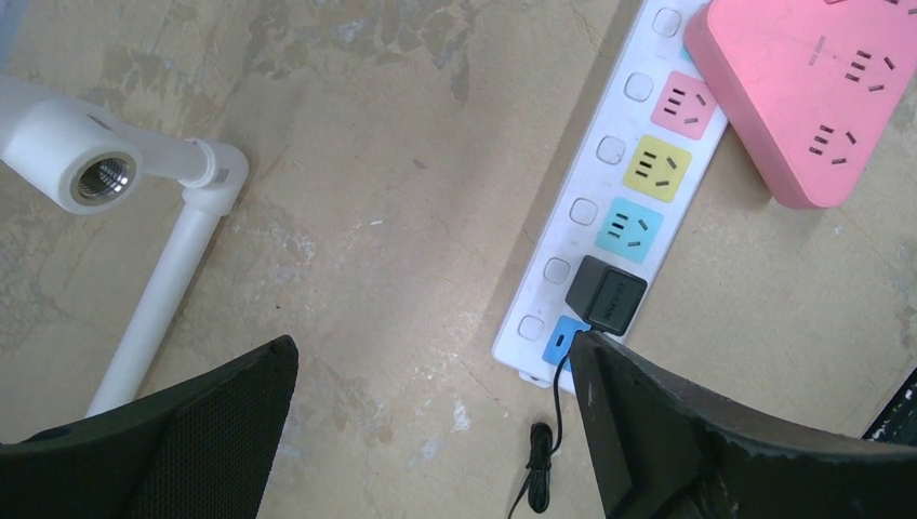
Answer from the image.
1. Which way should I slide the picture under the crop box to centre the white power strip @ 654,134, right or left?
A: right
B: left
B: left
2. From the camera's view, the space between the white power strip @ 654,134 and the adapter @ 807,62 lies on which side of the white power strip @ 654,134, left or right?
A: right
B: left
A: right
3. Measuring x from the photo's centre, increasing to the right, is the adapter @ 807,62's horizontal error negative or positive?
A: negative
B: positive
B: positive
4. Which side of the free pink socket @ 682,114 would you tap to send it toward the middle of the picture, left or right?
A: right
B: left
A: right
